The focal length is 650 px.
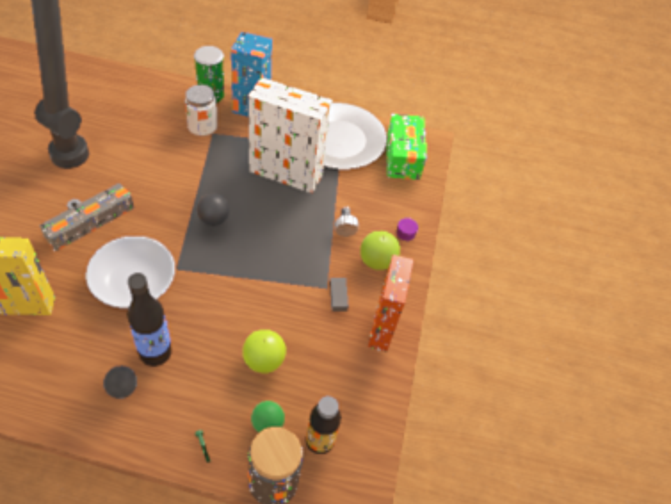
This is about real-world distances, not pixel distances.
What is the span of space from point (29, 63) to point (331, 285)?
98.6cm

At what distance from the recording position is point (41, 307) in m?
1.143

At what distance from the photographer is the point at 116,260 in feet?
4.077

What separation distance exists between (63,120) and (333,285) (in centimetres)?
64.5

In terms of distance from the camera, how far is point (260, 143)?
1358 mm

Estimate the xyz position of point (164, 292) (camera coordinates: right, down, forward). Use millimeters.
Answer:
(-331, 80, 1224)

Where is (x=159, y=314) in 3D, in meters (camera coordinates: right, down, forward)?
(-0.287, 0.102, 1.028)

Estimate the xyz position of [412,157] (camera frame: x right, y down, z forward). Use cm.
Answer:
(16.2, -20.2, 142.0)

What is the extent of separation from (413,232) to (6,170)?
35.02 inches

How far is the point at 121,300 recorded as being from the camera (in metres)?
1.196

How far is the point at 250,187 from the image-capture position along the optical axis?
55.47 inches

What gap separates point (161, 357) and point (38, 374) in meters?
0.219

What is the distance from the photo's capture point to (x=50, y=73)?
1.225 m

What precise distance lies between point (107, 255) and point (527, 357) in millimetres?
1563

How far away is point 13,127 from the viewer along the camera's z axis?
4.740 feet

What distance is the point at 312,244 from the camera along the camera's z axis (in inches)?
52.48

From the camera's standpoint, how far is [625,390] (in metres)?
2.240
